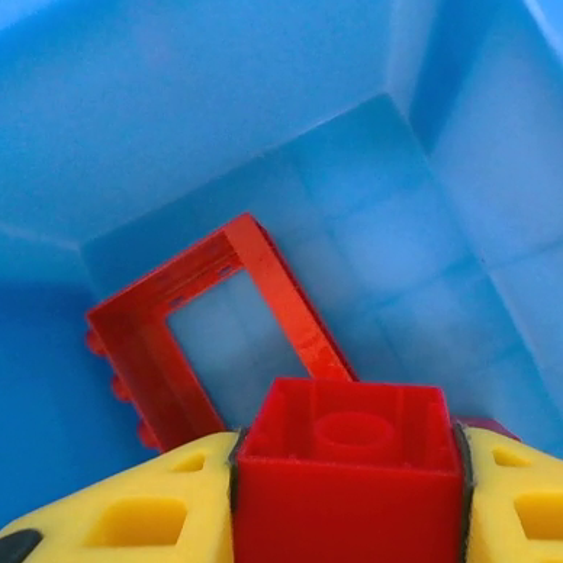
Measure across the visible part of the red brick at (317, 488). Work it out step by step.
Physical size ≈ 3.0 cm
Edges: (231, 488), (465, 488)
Size in pixels = 465 - 231 = 234 px
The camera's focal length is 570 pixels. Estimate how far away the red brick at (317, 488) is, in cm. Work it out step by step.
Distance from the camera = focal length · physical size / size in pixels = 570 · 3.0 / 234 = 7.3 cm
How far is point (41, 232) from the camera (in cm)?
16.9
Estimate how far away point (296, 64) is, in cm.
14.9
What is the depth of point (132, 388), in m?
0.169
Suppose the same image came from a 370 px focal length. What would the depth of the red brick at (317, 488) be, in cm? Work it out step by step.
Distance from the camera = focal length · physical size / size in pixels = 370 · 3.0 / 234 = 4.7 cm
